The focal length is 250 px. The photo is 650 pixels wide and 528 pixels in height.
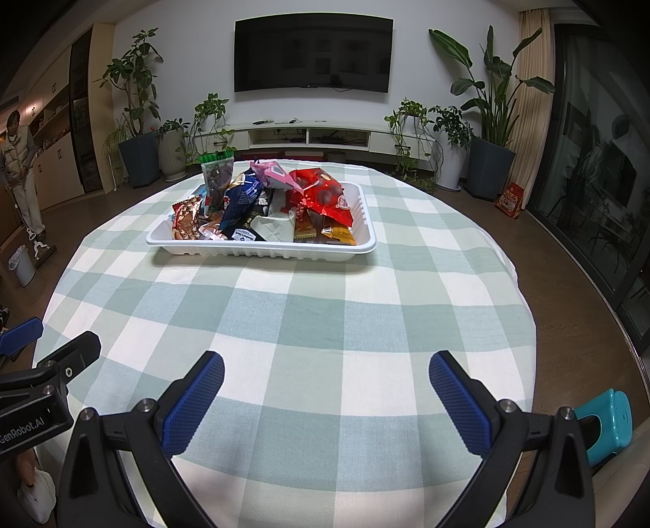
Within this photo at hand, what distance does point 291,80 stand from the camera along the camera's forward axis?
1583mm

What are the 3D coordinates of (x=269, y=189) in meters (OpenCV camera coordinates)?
(-0.066, -0.110, 0.276)

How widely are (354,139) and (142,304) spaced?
208.2 cm

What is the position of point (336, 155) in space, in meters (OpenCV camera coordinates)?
(0.090, -1.069, 1.925)

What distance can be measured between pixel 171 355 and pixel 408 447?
186 mm

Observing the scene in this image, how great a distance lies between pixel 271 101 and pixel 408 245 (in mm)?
2170

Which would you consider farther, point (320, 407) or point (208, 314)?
point (208, 314)

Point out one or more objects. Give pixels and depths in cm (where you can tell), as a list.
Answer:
- snack packets [284, 203]: 26.1 cm
- teal stool [609, 427]

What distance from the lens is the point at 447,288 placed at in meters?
0.245

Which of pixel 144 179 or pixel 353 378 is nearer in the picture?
pixel 353 378

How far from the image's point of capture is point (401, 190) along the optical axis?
44.8cm

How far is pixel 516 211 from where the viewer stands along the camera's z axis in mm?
1597

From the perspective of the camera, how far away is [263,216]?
9.88 inches

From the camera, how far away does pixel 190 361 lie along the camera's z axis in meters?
0.162

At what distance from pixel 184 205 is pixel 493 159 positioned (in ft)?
7.241

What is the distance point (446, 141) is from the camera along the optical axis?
64.05 inches

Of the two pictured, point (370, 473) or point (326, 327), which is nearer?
point (370, 473)

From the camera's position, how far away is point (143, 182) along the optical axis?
1.814 m
